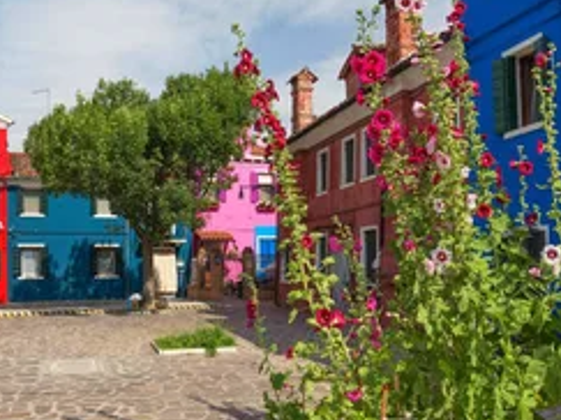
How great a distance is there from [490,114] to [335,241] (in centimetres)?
1097

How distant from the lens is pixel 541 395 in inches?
156

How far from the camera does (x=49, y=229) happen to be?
29068 mm

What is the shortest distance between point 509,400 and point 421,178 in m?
1.44

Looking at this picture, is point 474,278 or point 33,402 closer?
point 474,278

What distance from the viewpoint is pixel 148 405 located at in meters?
8.43

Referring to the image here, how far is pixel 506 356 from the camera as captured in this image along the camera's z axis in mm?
3723

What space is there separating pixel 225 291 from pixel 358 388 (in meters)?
29.1

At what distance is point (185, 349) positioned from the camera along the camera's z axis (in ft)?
42.9

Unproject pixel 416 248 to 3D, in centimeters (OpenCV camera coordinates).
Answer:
(84, 25, 405)

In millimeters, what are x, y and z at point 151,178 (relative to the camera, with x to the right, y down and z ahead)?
(-4388, -1012, 21312)

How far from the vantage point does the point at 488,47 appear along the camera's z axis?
14267 mm

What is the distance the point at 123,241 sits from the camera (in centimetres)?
3042

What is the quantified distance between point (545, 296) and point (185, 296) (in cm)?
2847

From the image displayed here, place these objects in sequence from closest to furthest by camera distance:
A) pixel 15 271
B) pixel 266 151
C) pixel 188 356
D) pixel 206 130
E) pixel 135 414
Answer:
pixel 266 151
pixel 135 414
pixel 188 356
pixel 206 130
pixel 15 271

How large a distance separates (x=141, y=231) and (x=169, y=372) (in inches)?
476

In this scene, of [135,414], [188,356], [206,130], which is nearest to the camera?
[135,414]

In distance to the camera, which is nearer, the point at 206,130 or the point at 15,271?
the point at 206,130

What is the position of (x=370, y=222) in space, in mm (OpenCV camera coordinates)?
(2524, 401, 18464)

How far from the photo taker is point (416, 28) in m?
4.15

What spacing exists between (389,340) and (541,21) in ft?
33.7

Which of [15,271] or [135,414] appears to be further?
[15,271]

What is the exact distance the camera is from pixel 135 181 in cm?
2087
